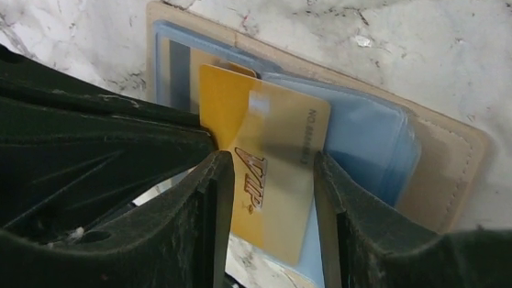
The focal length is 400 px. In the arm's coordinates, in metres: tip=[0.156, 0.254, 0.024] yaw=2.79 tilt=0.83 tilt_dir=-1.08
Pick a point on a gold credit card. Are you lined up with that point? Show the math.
Gold credit card: at (266, 121)
Going straight down, the gripper lands at: (286, 152)
Error right in the image ≈ -0.009 m
Error up in the image ≈ 0.012 m
Image right, in the arm's axes = (cos(yaw), sin(yaw)) = (cos(2.79), sin(2.79)) = (-0.939, 0.344)
Image up, in the arm's axes = (-sin(yaw), cos(yaw)) = (-0.344, -0.939)
Move = error right * image right + error up * image up = -0.009 * (-0.939, 0.344) + 0.012 * (-0.344, -0.939) = (0.004, -0.014) m
Goal = tip + move = (0.156, 0.254) + (0.004, -0.014) = (0.160, 0.240) m
Length of the move = sqrt(0.004^2 + (-0.014)^2) = 0.015 m
Lined up (within 0.02 m)? 0.015 < 0.02, so yes
